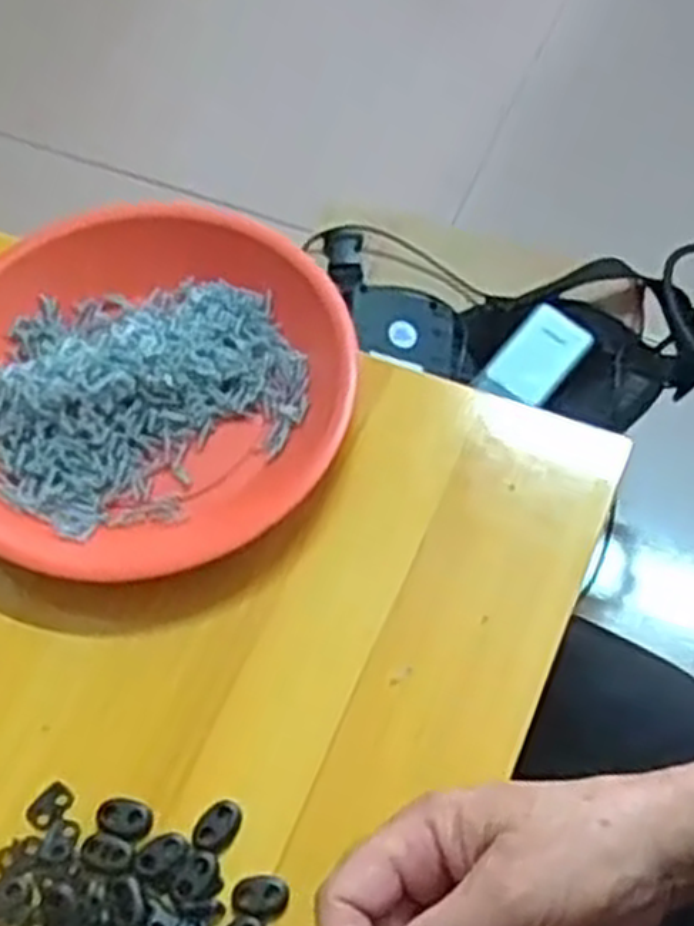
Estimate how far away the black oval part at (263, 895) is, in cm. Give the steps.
Edge pixels: (230, 898), (289, 898)
Physical size ≈ 2.3 cm
Size in pixels = 289 - 230 = 59 px
Focal length ≈ 1100 px
Depth = focal length · physical size / size in pixels = 1100 · 2.3 / 59 = 42.9 cm
